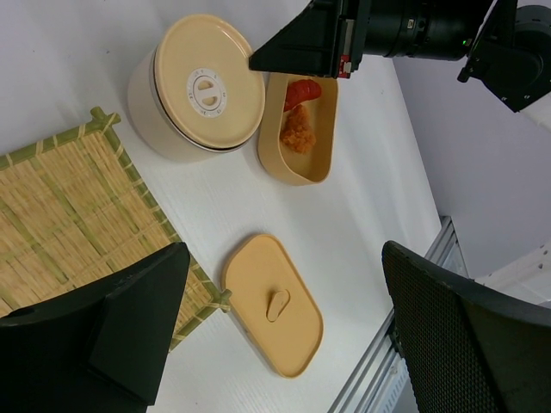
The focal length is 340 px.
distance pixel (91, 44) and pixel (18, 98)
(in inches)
3.2 inches
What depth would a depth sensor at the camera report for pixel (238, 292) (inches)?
14.9 inches
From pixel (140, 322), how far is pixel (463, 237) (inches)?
36.5 inches
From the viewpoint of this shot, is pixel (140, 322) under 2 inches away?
no
